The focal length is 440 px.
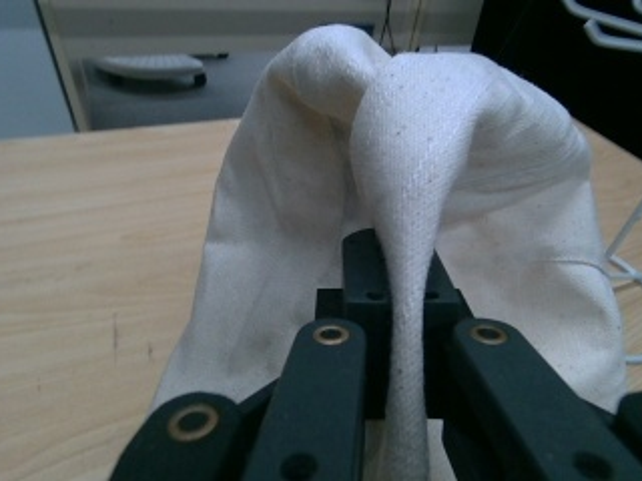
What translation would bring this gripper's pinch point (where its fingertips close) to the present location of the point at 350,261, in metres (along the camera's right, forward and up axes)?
(-0.008, -0.016, -0.003)

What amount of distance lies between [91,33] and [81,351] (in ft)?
4.284

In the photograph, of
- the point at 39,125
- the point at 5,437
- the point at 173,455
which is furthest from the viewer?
the point at 39,125

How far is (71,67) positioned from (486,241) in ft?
4.960

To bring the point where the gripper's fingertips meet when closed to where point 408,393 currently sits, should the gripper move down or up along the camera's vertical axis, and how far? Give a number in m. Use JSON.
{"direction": "down", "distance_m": 0.026}

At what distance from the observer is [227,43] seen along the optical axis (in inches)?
57.43

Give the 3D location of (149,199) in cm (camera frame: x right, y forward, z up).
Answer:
(-15.7, 40.6, 3.8)

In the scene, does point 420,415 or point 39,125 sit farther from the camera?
point 39,125

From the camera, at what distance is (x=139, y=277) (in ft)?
1.101

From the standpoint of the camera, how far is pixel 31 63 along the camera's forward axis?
1250 millimetres

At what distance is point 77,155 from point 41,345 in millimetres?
230

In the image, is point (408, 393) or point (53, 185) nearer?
point (408, 393)

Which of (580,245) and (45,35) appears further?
(45,35)

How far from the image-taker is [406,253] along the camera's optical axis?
0.282ft

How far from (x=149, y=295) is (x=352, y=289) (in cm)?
27.6

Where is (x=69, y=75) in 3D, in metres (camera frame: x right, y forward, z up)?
(-0.746, 1.312, 0.491)

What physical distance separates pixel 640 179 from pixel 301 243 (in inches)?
21.66

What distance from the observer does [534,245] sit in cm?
15.7

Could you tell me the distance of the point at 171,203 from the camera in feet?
1.325

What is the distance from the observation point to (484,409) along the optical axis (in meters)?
0.059

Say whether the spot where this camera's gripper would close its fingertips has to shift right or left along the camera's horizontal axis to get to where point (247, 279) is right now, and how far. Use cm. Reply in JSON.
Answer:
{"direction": "left", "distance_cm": 4.1}

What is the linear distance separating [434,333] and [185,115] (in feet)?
6.113

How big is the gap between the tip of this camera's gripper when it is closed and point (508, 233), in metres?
0.074

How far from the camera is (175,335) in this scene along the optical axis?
0.301 meters

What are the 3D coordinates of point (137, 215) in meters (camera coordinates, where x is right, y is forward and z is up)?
(-0.161, 0.387, 0.022)

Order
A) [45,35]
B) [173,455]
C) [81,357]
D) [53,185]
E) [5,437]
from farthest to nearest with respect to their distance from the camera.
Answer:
[45,35], [53,185], [81,357], [5,437], [173,455]

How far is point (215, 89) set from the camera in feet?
6.483
